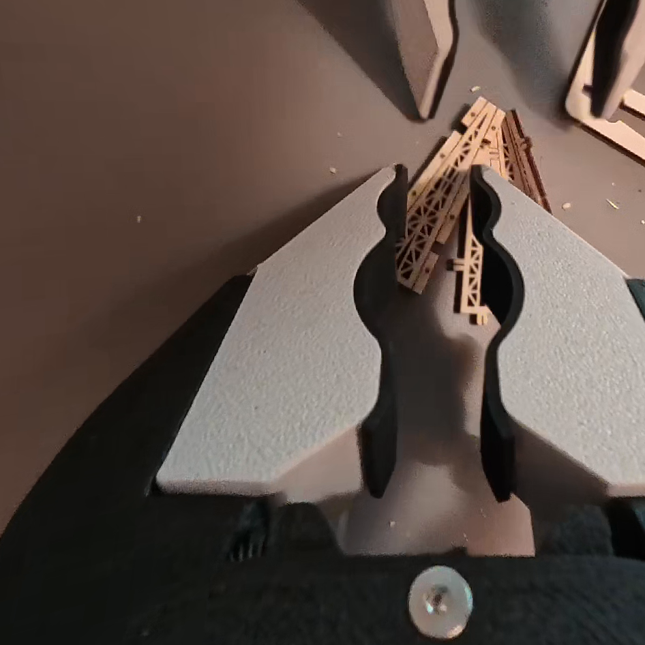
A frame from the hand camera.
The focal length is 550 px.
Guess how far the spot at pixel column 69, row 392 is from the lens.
Roughly 14.4 cm
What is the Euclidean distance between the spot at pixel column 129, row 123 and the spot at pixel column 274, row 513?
Roughly 11.2 cm
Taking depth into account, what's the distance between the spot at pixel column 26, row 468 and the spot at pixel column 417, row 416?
Roughly 8.8 cm
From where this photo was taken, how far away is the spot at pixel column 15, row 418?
Roughly 14.3 cm
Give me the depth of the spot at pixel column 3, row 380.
Roughly 14.2 cm
